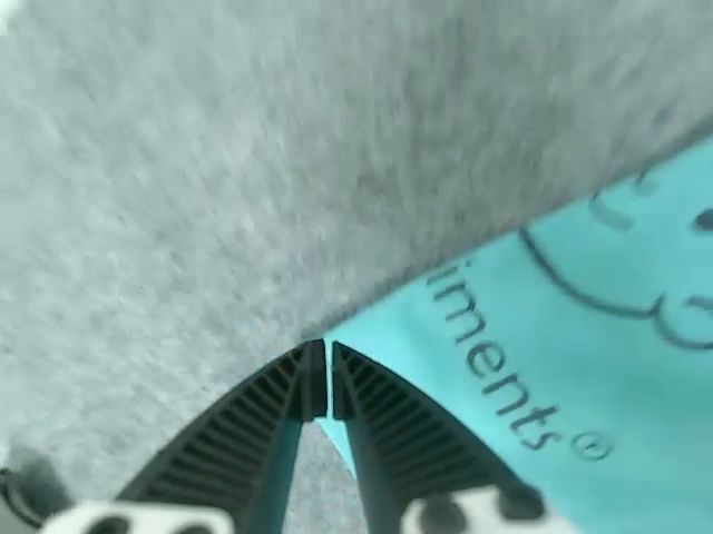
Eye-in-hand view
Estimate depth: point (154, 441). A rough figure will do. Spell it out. two hundred twenty-one millimetres
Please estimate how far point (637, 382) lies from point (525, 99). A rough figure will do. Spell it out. one hundred two millimetres
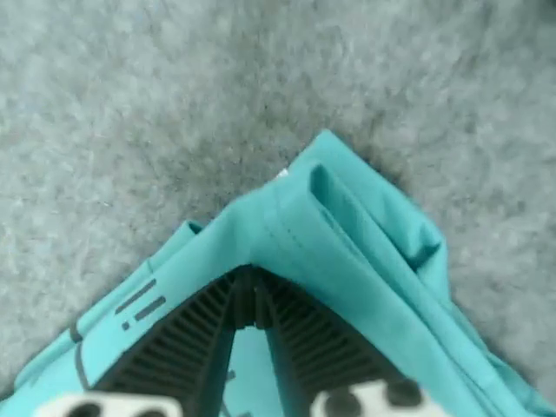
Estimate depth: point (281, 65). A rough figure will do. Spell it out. one hundred forty-eight millimetres
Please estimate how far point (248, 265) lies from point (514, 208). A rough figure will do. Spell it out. ninety-four millimetres
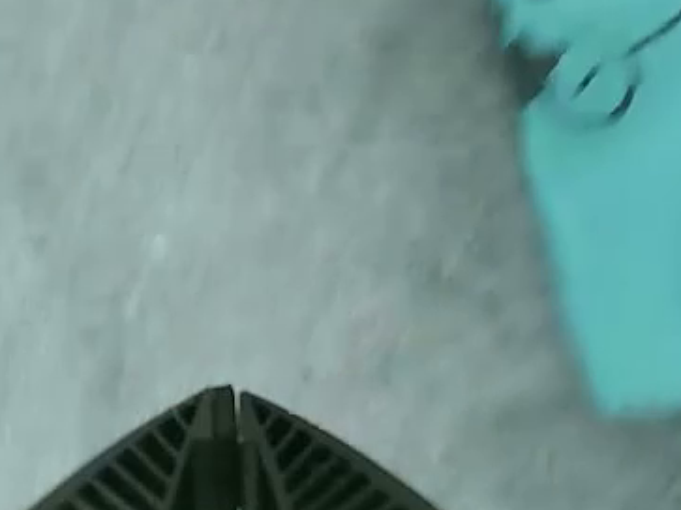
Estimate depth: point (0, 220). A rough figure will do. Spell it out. two hundred eighty-seven millimetres
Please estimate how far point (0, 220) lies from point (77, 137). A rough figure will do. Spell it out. thirty-nine millimetres
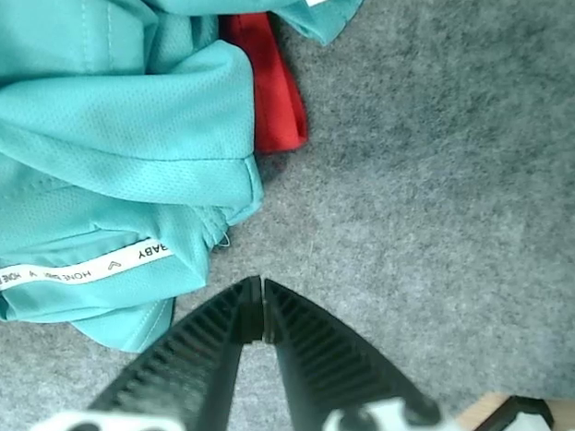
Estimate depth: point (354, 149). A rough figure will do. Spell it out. one hundred seventy-one millimetres
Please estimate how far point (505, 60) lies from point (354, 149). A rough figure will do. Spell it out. sixty-three millimetres
